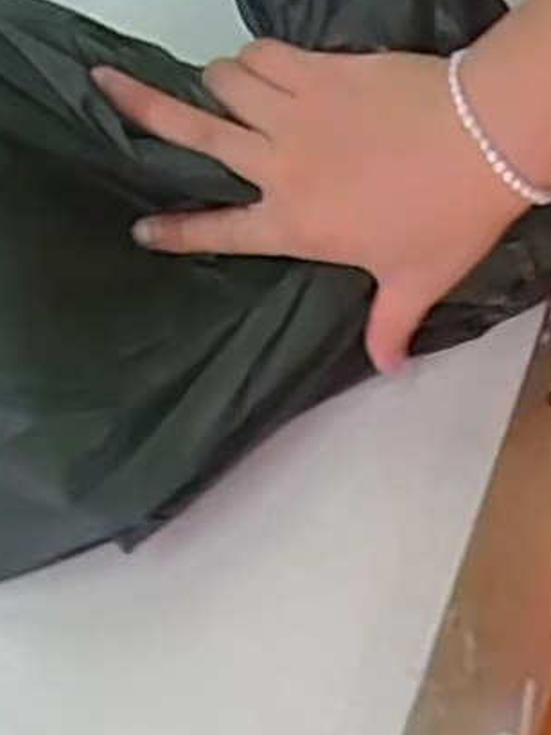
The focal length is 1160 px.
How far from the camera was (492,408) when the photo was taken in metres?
0.501

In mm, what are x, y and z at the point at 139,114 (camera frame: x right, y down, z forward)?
(-50, -93, 422)

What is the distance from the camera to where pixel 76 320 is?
1.380ft

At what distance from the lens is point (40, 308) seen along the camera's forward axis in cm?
41.2

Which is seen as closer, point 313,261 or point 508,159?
point 508,159

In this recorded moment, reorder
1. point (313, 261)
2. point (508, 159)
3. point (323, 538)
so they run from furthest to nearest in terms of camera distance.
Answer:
point (323, 538)
point (313, 261)
point (508, 159)

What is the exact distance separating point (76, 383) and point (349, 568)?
0.470ft

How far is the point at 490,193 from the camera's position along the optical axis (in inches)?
15.96

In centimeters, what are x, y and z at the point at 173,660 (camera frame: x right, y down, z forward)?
(-4.1, 11.5, 46.9)

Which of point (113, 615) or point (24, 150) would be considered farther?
point (113, 615)

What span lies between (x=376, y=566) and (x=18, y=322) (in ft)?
0.592

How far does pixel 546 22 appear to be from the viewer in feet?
1.210

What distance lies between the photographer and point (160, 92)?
427 millimetres

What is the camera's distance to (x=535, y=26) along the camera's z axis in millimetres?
374

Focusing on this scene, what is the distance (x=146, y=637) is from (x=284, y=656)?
0.183 feet

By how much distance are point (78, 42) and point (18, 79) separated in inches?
1.43

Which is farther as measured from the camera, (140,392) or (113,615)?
(113,615)

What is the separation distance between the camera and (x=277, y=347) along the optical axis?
43.6 cm

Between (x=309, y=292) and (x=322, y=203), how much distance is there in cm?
3.6

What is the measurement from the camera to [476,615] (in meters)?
0.479

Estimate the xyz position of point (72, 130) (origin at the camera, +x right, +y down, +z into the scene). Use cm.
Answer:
(-7.2, -8.4, 40.9)

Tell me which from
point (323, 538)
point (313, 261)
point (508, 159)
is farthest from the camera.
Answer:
point (323, 538)

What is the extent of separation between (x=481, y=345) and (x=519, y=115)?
14.4 centimetres
